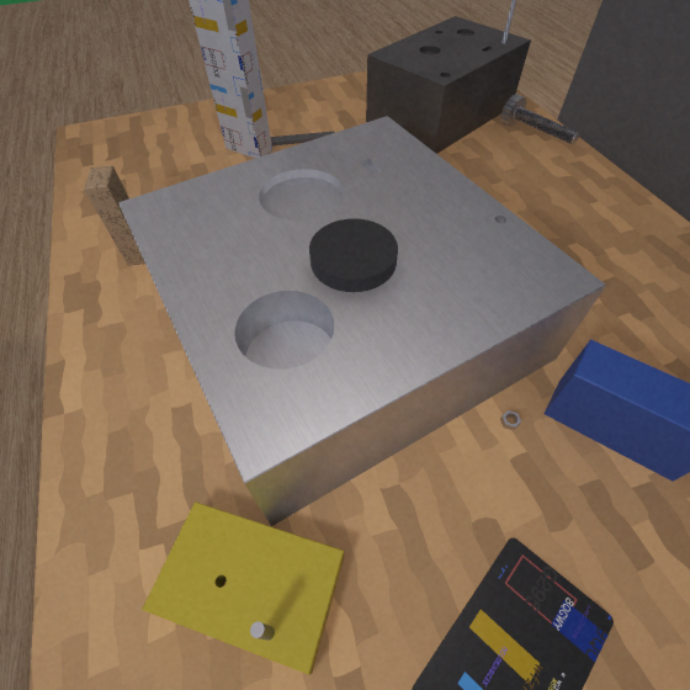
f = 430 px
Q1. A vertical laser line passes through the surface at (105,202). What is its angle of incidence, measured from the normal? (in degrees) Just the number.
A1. 90

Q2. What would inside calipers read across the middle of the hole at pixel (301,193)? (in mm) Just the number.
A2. 55

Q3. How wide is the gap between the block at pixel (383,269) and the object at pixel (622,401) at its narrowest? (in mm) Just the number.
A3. 13

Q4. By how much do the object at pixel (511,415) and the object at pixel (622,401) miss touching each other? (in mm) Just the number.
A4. 17

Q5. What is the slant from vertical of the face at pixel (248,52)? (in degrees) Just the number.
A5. 0

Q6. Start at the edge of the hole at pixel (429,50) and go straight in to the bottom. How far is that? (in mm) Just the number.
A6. 5

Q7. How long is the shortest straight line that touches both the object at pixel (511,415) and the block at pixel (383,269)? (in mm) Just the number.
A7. 13

